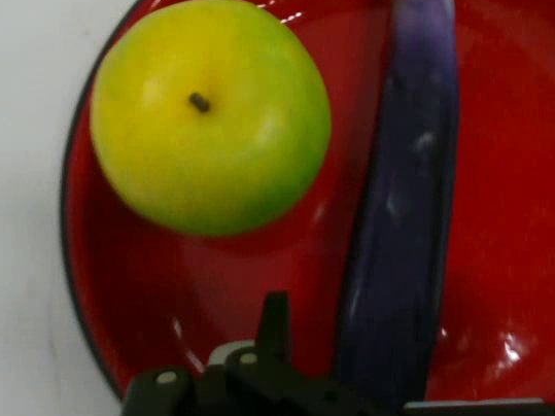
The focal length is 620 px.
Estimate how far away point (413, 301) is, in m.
0.195
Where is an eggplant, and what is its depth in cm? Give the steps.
Position in the image: (402, 244)
Opposite edges: (366, 190), (451, 201)
Span in pixels = √((451 - 366)² + (201 - 190)²) = 86 px
Physical span ≈ 2.7 cm
Distance from the camera = focal length × physical span / span in pixels = 620 × 2.7 / 86 = 19.5 cm
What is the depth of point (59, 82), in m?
0.252
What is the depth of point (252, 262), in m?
0.236
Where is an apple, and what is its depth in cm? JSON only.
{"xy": [211, 113], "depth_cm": 19.6}
